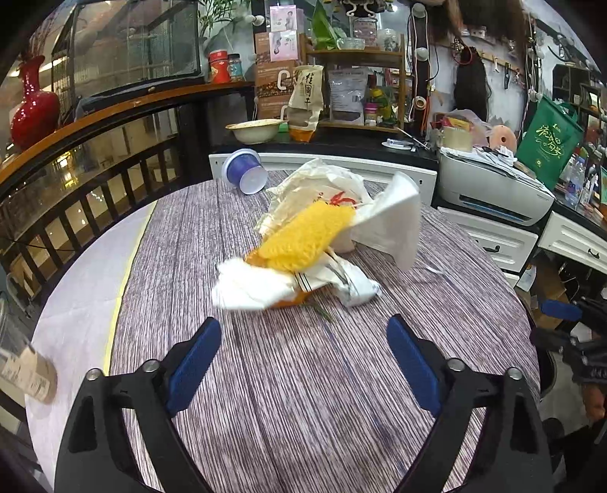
What's the depth to the spot at <182, 375>? (in centimeters) Digits only.
6.7

Which of these is closer to the viewer: the spot at <134, 324> or the spot at <261, 416>?
spot at <261, 416>

Need to know the nearer one: the spot at <124, 228> or the spot at <363, 388>.
spot at <363, 388>

Report the depth value at the spot at <252, 344>. (in centimeters) Digits only.
20.2

Camera-to-spot at <296, 113> range? (in centimeters) Digits only.
65.0

